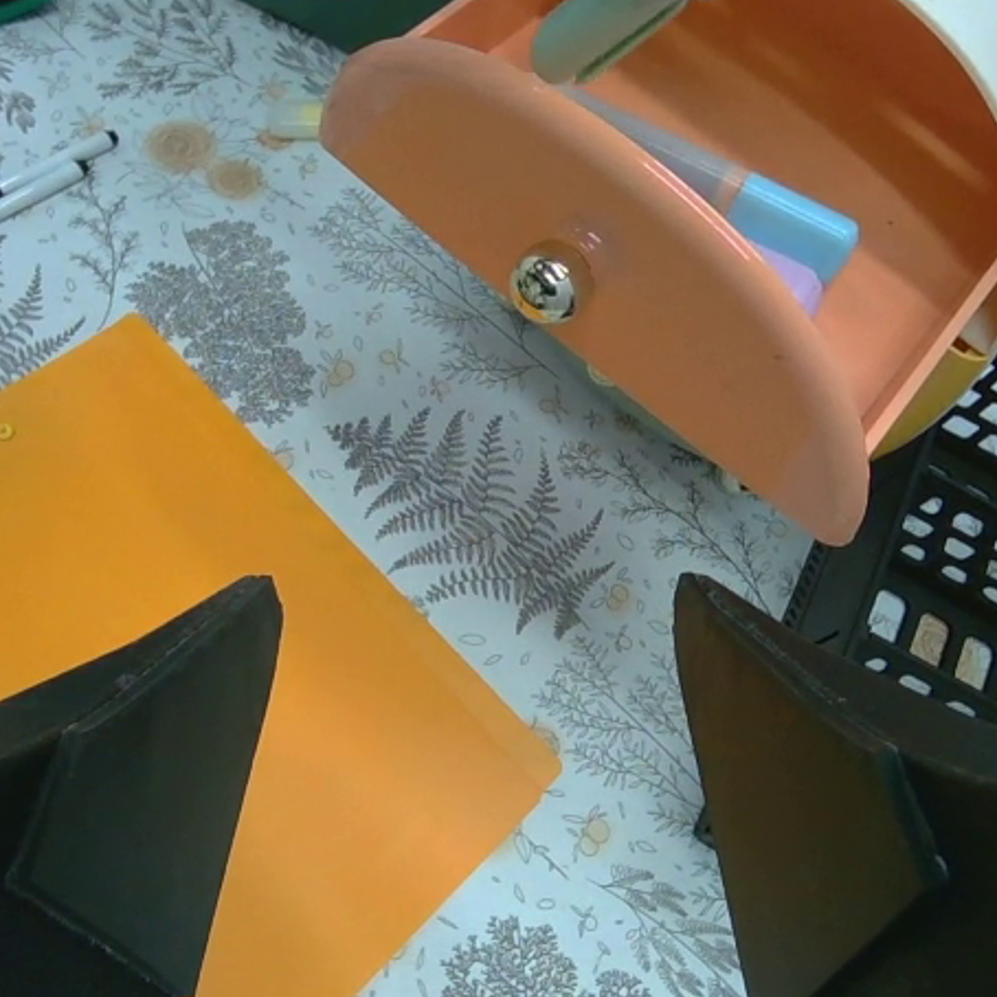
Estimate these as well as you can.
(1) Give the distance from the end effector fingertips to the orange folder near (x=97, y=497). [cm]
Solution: Looks like 31.0 cm.
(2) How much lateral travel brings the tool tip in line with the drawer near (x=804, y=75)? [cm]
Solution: Just about 11.8 cm right.
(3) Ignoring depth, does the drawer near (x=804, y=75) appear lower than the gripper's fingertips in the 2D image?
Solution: No.
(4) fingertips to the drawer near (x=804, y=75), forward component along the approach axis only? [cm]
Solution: 23.4 cm.
